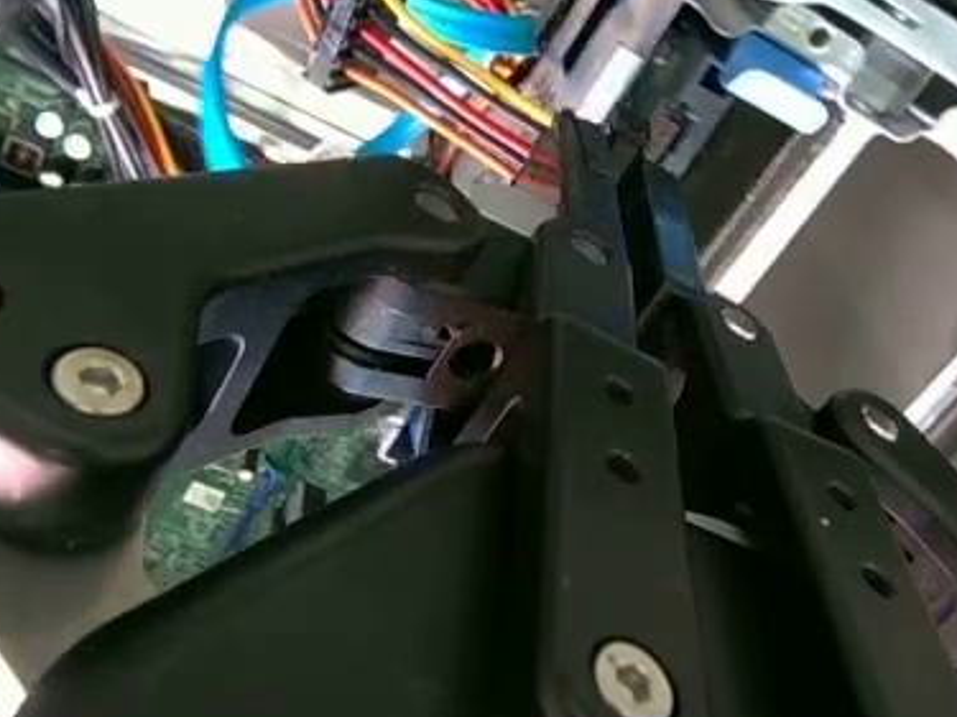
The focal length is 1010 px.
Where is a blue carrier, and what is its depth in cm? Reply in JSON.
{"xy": [766, 77], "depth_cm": 15.5}
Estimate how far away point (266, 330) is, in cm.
9.4
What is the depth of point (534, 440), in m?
0.086
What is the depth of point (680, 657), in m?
0.068
